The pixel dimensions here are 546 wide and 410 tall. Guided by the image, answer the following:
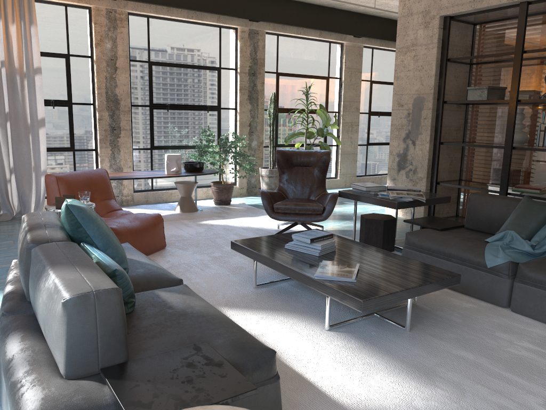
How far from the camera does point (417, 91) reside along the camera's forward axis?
6.10 metres

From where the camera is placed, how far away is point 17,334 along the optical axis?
200cm

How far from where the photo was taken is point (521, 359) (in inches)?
104

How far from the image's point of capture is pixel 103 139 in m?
6.58

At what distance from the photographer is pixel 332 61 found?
343 inches

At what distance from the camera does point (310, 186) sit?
18.0 ft

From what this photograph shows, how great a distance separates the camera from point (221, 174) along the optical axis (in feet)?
23.1

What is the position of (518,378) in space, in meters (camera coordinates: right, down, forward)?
(1.27, 0.89, 2.45)

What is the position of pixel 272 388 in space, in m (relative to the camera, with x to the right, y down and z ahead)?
(0.00, 0.76, 1.96)

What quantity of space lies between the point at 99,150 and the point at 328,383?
526 centimetres

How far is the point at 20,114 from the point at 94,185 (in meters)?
2.01

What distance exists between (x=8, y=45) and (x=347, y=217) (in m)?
4.71

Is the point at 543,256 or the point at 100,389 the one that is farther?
the point at 543,256

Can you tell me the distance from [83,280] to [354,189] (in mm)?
3551

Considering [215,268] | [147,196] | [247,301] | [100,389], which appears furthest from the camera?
[147,196]

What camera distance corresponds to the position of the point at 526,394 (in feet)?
7.56

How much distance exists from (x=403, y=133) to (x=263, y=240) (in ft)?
10.9

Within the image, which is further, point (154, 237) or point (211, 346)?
point (154, 237)

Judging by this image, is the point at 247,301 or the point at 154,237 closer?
the point at 247,301

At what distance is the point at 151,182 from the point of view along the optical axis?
7.15 metres

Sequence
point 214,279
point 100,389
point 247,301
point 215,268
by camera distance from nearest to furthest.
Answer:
point 100,389, point 247,301, point 214,279, point 215,268

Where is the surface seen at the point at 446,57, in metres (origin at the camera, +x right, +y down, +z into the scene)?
(2.13, -1.81, 5.81)

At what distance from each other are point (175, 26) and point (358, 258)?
16.7ft
